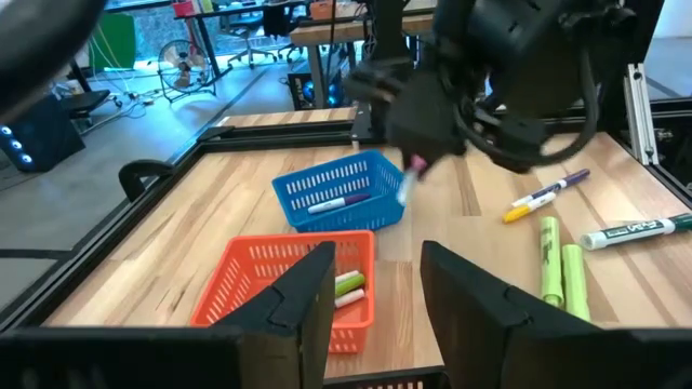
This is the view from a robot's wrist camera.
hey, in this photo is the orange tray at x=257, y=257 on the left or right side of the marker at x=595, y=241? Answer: left
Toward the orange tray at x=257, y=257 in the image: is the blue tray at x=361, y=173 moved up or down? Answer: down
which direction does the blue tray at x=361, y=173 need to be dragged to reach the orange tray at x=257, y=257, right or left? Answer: left
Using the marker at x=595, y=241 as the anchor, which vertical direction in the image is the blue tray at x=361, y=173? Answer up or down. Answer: up
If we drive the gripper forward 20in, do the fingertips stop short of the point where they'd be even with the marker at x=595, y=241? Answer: no
